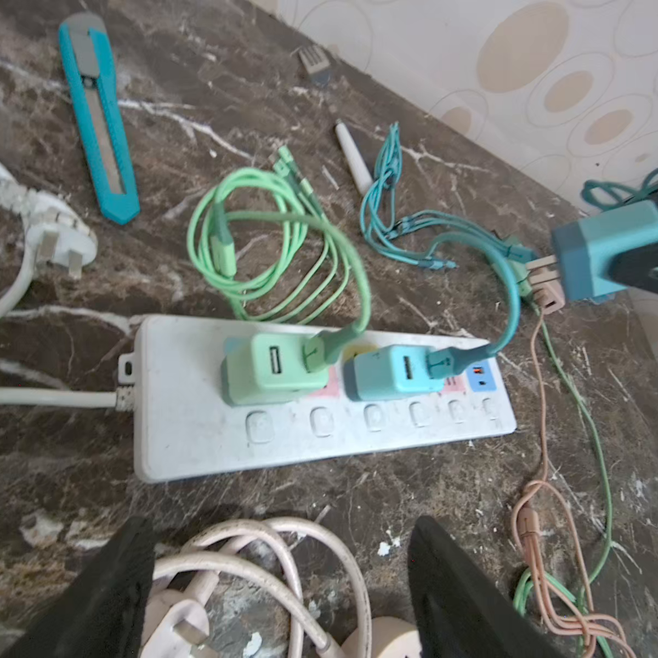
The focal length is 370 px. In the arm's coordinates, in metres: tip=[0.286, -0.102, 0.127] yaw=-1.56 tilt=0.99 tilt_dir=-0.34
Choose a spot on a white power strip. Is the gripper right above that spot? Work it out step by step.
White power strip: pixel (194, 435)
Where the gripper would land: (166, 529)
Error right in the picture ≈ 0.001 m
Error up in the picture ≈ 0.040 m
Picture right, in the arm's axes = (cos(yaw), sin(yaw)) = (cos(-1.56), sin(-1.56)) = (0.011, -1.000)
Picture up, in the arm's axes = (-sin(yaw), cos(yaw)) = (1.000, 0.011)
Move = error right * picture right + error up * picture up = 0.001 * (0.011, -1.000) + 0.040 * (1.000, 0.011) = (0.040, -0.001) m
Target = tip + move = (0.286, -0.102) + (0.040, -0.001) = (0.326, -0.103) m
Length of the move = sqrt(0.040^2 + (-0.001)^2) = 0.040 m
Lined up (within 0.02 m)? 0.040 >= 0.02, so no
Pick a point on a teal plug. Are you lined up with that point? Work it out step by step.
Teal plug: pixel (391, 373)
Where the gripper would land: (166, 529)
Error right in the picture ≈ 0.096 m
Error up in the picture ≈ 0.071 m
Picture right, in the arm's axes = (cos(yaw), sin(yaw)) = (cos(-1.56), sin(-1.56)) = (0.011, -1.000)
Picture up, in the arm's axes = (-sin(yaw), cos(yaw)) = (1.000, 0.011)
Move = error right * picture right + error up * picture up = 0.096 * (0.011, -1.000) + 0.071 * (1.000, 0.011) = (0.072, -0.095) m
Target = tip + move = (0.286, -0.102) + (0.072, -0.095) = (0.358, -0.197) m
Length of the move = sqrt(0.072^2 + (-0.095)^2) = 0.119 m
Lined up (within 0.02 m)? 0.119 >= 0.02, so no
